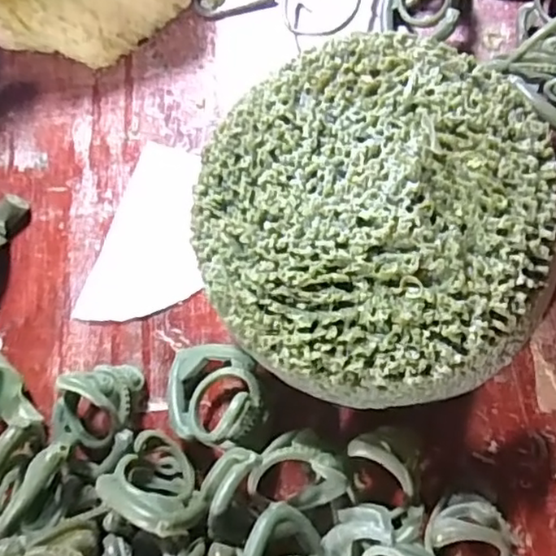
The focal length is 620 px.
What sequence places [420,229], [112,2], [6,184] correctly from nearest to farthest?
1. [420,229]
2. [112,2]
3. [6,184]

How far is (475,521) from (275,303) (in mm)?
78

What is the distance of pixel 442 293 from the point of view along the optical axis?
152 mm

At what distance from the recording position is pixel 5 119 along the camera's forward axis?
25.5 centimetres

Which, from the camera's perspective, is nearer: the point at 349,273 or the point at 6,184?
the point at 349,273

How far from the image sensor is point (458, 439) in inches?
7.28

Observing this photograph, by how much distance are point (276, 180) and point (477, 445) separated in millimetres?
99

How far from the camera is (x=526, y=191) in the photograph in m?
0.15

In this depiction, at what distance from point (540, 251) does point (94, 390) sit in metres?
0.14

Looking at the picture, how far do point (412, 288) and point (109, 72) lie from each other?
0.16 meters

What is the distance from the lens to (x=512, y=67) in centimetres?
17.1

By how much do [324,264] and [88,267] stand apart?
10.6 centimetres

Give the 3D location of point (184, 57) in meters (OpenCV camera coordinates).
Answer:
(-0.035, -0.085, 0.237)

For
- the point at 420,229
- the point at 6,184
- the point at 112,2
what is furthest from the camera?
the point at 6,184

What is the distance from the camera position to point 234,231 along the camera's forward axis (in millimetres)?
170

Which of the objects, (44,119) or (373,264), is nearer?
(373,264)

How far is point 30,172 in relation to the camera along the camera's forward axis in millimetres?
245

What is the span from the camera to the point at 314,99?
170mm

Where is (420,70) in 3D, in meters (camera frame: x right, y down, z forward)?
(0.040, -0.059, 0.166)

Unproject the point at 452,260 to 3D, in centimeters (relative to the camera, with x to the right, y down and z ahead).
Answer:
(4.5, -0.5, 15.2)

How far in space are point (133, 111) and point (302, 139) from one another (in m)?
0.10

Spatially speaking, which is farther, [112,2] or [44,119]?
[44,119]

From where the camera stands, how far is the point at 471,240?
154mm
